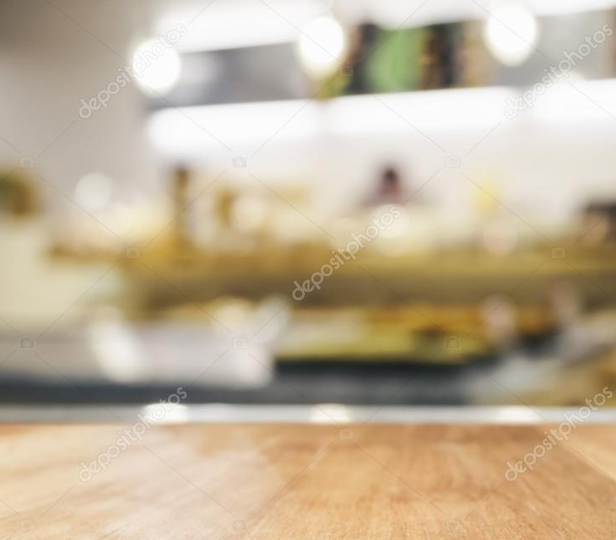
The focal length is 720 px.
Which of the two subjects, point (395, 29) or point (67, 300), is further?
point (67, 300)

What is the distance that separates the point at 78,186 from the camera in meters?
4.21

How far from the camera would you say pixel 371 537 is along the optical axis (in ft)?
1.29

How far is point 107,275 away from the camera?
4.10 meters

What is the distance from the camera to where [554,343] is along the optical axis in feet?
10.7

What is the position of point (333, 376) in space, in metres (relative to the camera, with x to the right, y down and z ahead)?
(0.09, 0.37, 2.50)

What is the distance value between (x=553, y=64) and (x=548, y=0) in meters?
0.35

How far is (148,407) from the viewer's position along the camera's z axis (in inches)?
35.9

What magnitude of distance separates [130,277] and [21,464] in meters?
3.50

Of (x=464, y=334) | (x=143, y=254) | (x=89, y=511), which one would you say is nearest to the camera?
(x=89, y=511)

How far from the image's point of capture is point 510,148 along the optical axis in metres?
3.68

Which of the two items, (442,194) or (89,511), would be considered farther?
(442,194)

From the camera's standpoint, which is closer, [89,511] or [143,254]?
[89,511]

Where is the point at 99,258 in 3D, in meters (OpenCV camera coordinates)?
(-1.13, -0.06, 3.92)

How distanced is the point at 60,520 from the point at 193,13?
13.0 ft

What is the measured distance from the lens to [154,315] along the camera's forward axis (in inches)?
157

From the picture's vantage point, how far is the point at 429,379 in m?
2.62

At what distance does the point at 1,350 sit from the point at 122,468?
259cm

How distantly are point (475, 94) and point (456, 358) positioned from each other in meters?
1.46

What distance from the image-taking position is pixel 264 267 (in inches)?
137

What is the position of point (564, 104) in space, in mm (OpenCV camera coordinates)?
(1265, -814, 3604)

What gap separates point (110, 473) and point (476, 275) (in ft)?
9.94

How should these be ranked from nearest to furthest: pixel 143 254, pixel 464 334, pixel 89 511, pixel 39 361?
pixel 89 511 → pixel 39 361 → pixel 464 334 → pixel 143 254
